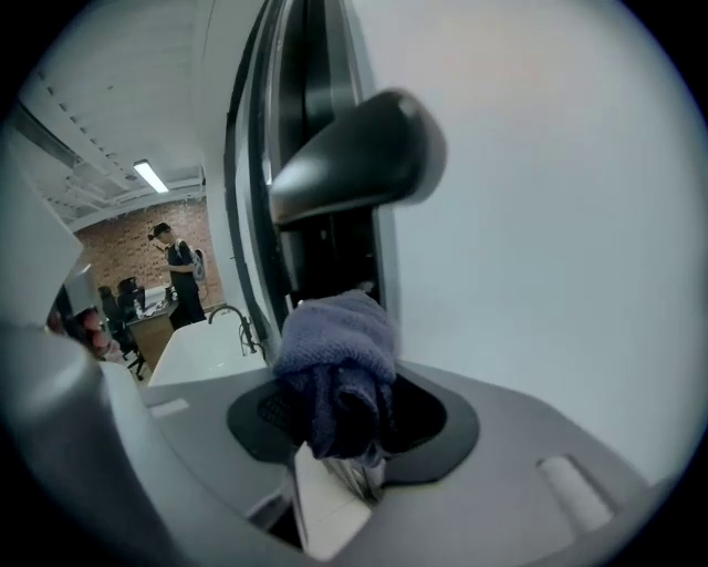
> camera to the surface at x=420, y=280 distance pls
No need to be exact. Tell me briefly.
Looks like 4 inches.
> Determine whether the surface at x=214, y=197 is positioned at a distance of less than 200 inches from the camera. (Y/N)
Y
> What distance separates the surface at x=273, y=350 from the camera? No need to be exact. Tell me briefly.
Looks like 60 inches.
